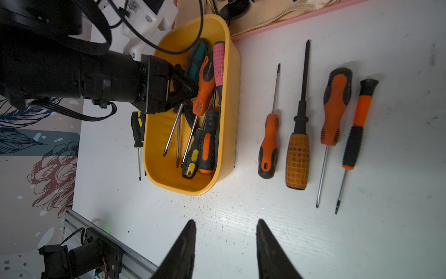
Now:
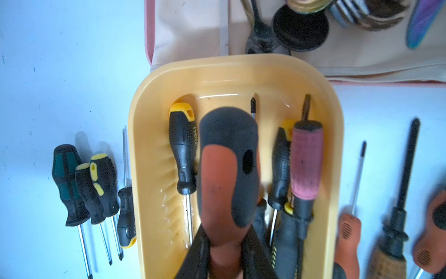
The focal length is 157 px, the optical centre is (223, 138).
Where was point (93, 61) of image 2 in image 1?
hidden
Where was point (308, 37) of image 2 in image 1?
[237, 12]
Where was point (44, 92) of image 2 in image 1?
hidden
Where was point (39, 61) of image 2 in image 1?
hidden
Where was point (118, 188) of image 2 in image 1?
hidden
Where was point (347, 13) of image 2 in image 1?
out of view
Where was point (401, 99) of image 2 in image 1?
[297, 31]
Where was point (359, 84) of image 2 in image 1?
[271, 30]
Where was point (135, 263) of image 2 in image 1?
hidden
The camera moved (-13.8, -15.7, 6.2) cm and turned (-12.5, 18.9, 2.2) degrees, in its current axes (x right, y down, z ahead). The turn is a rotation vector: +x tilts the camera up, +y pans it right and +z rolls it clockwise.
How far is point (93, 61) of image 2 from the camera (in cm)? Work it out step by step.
In image 1: hidden, so can't triangulate
Depth ≈ 20.7 cm
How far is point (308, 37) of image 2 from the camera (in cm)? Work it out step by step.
In image 1: (237, 12)
Lens distortion: small, but non-square pixels can throw off triangulation
Depth ≈ 14.0 cm
